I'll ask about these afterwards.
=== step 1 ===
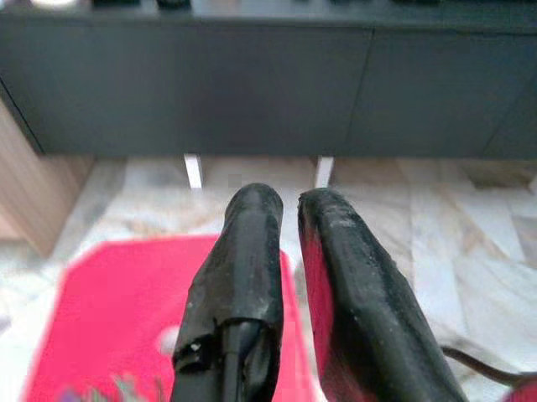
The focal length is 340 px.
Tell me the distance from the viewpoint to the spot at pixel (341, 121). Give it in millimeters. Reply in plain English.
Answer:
809mm or so.
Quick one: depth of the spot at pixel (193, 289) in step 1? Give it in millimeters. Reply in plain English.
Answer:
Depth: 64mm.
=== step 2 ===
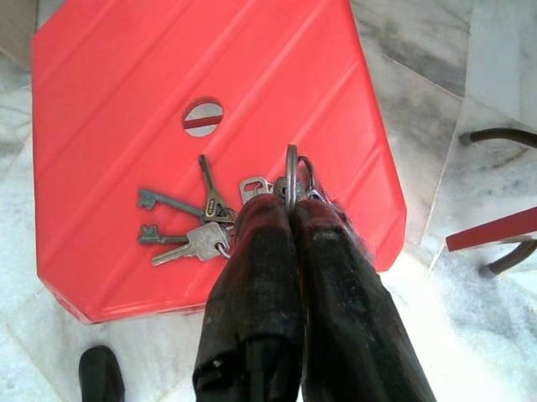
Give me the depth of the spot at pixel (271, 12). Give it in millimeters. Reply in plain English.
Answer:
It's roughly 273mm from the lens.
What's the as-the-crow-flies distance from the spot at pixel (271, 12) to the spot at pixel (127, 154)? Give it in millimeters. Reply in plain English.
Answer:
Roughly 161mm.
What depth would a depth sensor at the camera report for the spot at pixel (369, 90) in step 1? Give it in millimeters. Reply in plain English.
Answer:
Roughly 747mm.
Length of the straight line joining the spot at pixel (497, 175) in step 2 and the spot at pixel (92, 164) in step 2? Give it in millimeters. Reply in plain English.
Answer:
It's about 745mm.
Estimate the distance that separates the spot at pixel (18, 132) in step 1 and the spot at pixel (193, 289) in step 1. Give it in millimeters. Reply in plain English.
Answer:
About 935mm.
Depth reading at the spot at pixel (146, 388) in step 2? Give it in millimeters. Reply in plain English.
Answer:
The depth is 616mm.
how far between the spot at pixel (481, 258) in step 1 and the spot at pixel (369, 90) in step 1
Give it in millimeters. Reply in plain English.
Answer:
Around 589mm.
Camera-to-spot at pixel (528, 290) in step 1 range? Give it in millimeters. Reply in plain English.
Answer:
Its depth is about 885mm.
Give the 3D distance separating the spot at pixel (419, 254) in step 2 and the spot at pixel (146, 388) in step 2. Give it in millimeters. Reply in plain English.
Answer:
Around 572mm, point to point.
